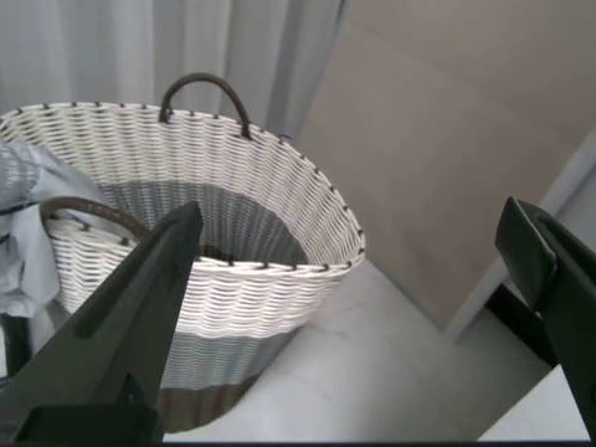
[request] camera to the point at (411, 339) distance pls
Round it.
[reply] 39 in or so.
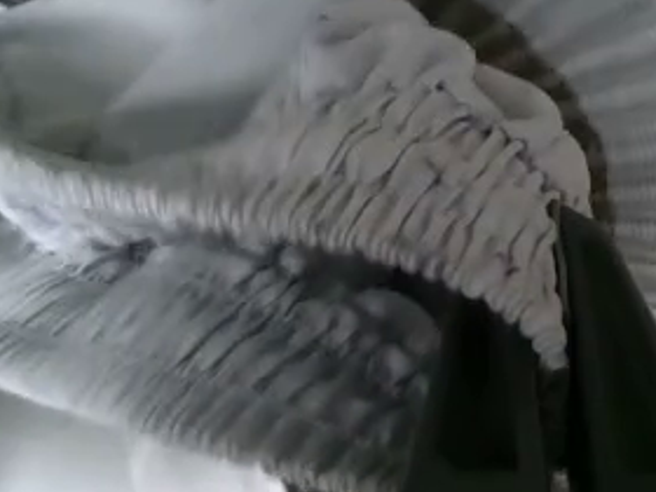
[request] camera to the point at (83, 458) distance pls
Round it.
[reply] 26 in or so.
